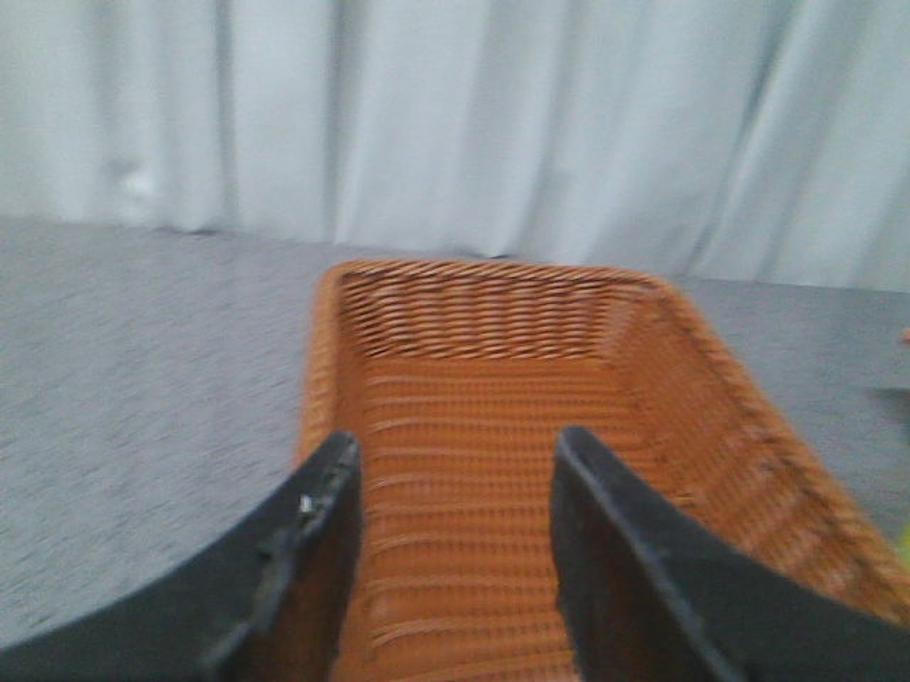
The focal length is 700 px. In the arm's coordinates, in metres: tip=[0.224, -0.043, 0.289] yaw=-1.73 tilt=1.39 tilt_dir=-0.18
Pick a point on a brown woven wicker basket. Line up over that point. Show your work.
Brown woven wicker basket: pixel (498, 469)
Where the gripper would land: below the image
Offset right in the image ≈ 0.057 m
Offset up in the image ≈ 0.203 m
Image right, in the arm's axes = (cos(yaw), sin(yaw)) = (cos(-1.73), sin(-1.73)) = (-0.159, -0.987)
Image up, in the arm's axes = (-sin(yaw), cos(yaw)) = (0.987, -0.159)
Move = offset right × image right + offset up × image up = 0.057 × (-0.159, -0.987) + 0.203 × (0.987, -0.159) = (0.191, -0.089) m
New position = tip + move = (0.224, -0.043) + (0.191, -0.089) = (0.415, -0.132) m
Length of the move = √(0.191² + (-0.089)²) = 0.211 m
Lined up before moving (within 0.02 m)? 0.211 ≥ 0.02, so no
